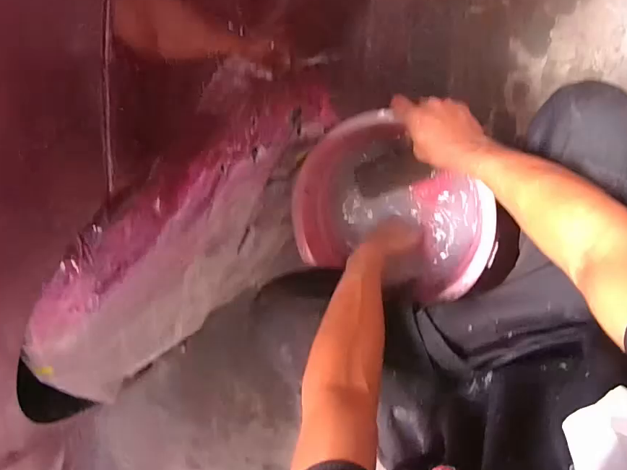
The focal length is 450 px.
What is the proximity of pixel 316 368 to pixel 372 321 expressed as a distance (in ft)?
0.294

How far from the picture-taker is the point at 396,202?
0.644 metres

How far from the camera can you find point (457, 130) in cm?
48.2

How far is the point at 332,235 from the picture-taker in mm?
685

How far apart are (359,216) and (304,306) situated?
0.597ft

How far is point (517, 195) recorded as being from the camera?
37.5 cm

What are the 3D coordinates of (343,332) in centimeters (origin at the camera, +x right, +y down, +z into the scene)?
(2.9, 10.3, 46.2)

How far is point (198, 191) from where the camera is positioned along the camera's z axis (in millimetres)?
421

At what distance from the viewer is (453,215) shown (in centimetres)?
61.3

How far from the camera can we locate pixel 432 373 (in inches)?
19.19

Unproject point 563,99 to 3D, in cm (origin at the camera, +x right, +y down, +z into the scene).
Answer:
(26.2, -13.9, 40.0)

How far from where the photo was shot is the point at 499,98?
0.685m

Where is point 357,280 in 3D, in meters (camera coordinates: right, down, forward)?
(0.051, 0.054, 0.525)

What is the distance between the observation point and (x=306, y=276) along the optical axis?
1.970ft
